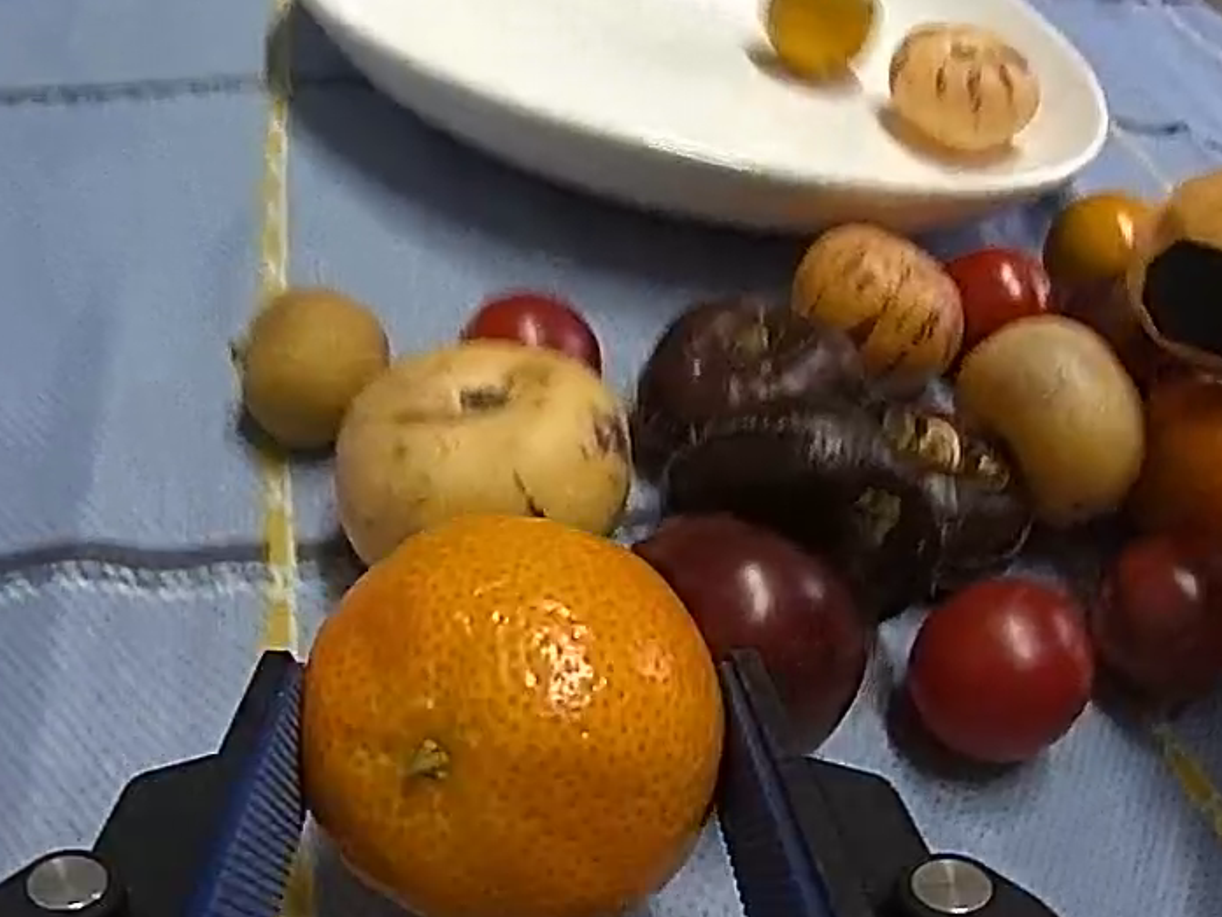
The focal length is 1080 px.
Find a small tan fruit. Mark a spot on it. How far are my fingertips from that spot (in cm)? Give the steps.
Where the fingertips would meet: pixel (512, 685), depth ≈ 13.1 cm
Small tan fruit: pixel (309, 355), depth ≈ 18.6 cm
Forward = object depth - fingertip depth = 18.6 - 13.1 = 5.5 cm
Right of the fingertips ≈ -3.5 cm
Down from the fingertips ≈ -4.3 cm
Total distance = sqrt(forward^2 + right^2 + down^2) = sqrt(5.5^2 + (-3.5)^2 + (-4.3)^2) = 7.8 cm
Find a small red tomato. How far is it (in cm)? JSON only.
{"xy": [1000, 663], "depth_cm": 15.3}
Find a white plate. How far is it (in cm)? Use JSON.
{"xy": [561, 6], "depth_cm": 34.2}
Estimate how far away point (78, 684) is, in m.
0.156
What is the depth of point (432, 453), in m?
0.157
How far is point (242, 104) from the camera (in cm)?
28.3
